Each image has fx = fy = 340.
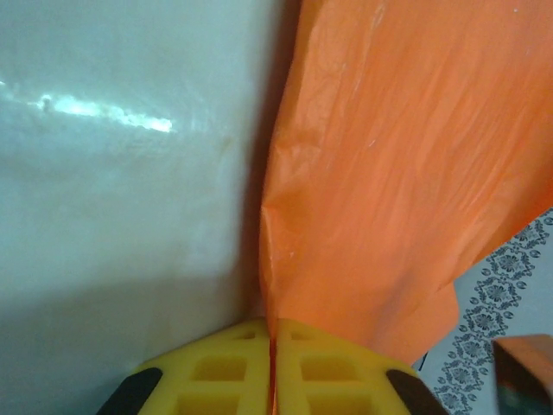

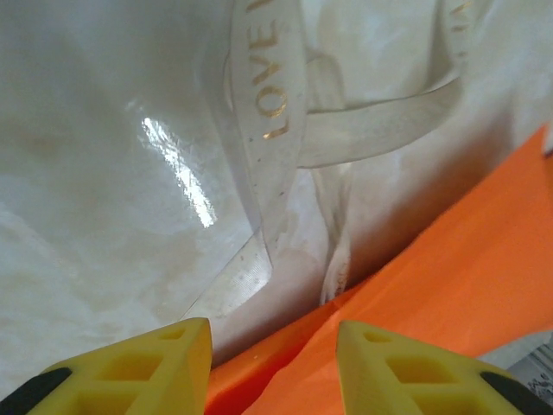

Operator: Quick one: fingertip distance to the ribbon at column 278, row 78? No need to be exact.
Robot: I'd put it at 95 mm.
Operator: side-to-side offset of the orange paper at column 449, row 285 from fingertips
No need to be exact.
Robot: That's 131 mm to the right.
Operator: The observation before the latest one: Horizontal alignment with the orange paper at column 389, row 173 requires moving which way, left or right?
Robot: Right, judging by the image.
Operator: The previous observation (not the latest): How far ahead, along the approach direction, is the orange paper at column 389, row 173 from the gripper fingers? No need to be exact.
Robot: 40 mm or so.
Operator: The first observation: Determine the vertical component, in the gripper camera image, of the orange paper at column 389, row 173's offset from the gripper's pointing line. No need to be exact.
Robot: Shift 33 mm up to line up.
